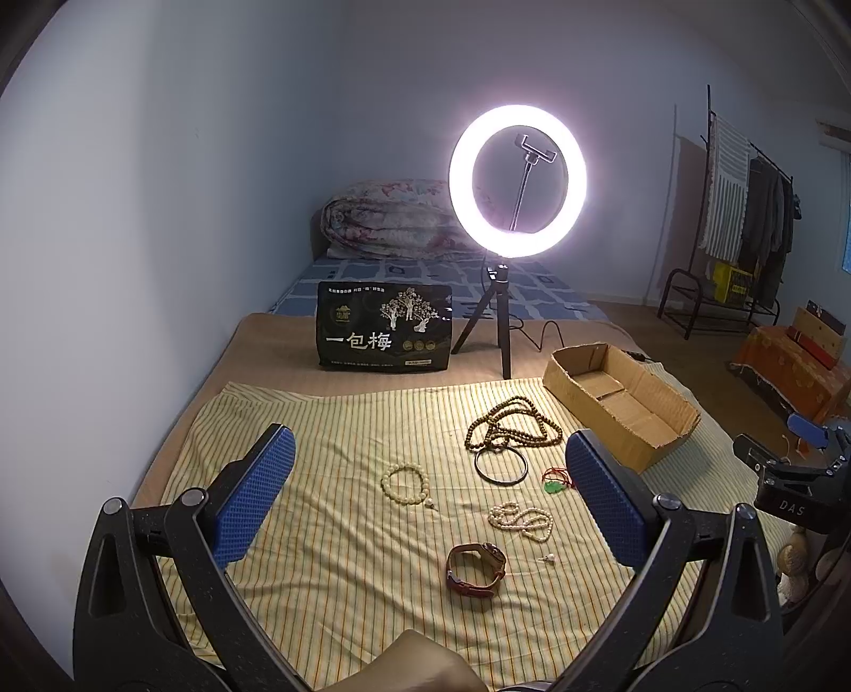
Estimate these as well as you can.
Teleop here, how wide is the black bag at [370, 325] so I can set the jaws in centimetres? My estimate is 15.1 cm.
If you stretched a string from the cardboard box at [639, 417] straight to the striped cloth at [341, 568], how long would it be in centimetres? It comes to 50.7 cm.
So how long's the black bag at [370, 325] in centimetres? Best guess, 23.4 cm.
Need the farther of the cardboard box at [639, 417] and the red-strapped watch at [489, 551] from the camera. the cardboard box
